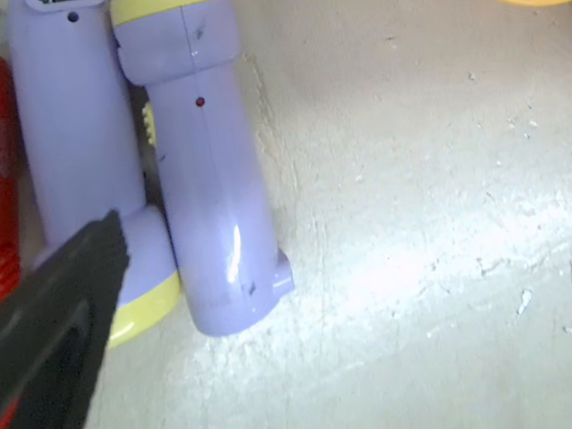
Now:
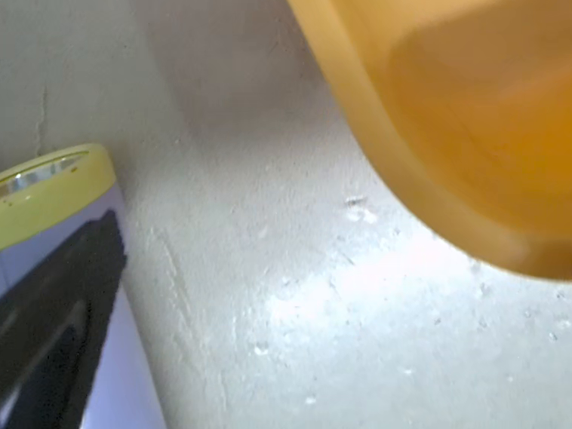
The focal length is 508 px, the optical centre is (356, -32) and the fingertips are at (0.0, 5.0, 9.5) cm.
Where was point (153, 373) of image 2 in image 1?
[251, 147]
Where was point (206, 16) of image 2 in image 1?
out of view
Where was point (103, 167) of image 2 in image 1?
out of view
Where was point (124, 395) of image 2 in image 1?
[235, 150]
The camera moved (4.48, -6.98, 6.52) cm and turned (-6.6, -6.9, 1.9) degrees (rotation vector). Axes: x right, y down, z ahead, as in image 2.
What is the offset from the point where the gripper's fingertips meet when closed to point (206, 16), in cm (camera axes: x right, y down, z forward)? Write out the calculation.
Same point in image 1: out of view, so can't triangulate
Estimated depth ≈ 17.0 cm
Right of the camera = (x - centre x) * depth / focal length = (206 - 356) * 17.0 / 508 = -5.0 cm
Down from the camera = (y - centre y) * depth / focal length = (16 - (-32)) * 17.0 / 508 = 1.6 cm
Offset = (right, down, depth) - fingertips = (-5.0, 1.6, 17.0) - (0.0, 5.0, 9.5) = (-5.0, -3.4, 7.5) cm
Between the fingers? no
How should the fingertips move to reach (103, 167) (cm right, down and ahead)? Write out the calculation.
Same point in image 1: out of view, so can't triangulate
Estimated depth ≈ 14.6 cm
Right of the camera ≈ -7.3 cm
Down from the camera ≈ 5.4 cm
Offset = (right, down, depth) - fingertips = (-7.3, 5.4, 14.6) - (0.0, 5.0, 9.5) = (-7.3, 0.4, 5.1) cm
Between the fingers? no
